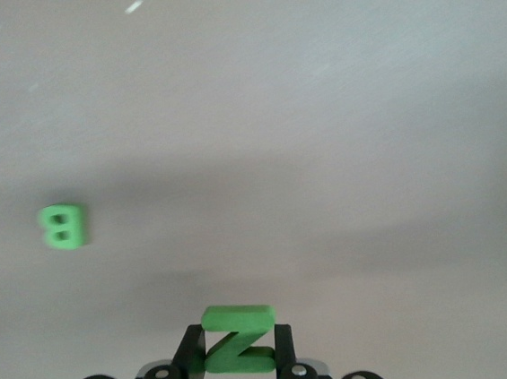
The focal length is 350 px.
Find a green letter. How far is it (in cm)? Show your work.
Location: (63, 219)
Opposite edges: (60, 204), (63, 248)
Size in pixels = √((63 − 60)² + (248 − 204)²) = 44 px
Real size ≈ 3.0 cm
Distance = focal length × real size ÷ size in pixels = 350 × 3.0 ÷ 44 = 23.9 cm
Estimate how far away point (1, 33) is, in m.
0.208
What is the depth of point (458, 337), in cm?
27.0
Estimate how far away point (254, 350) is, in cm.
15.2
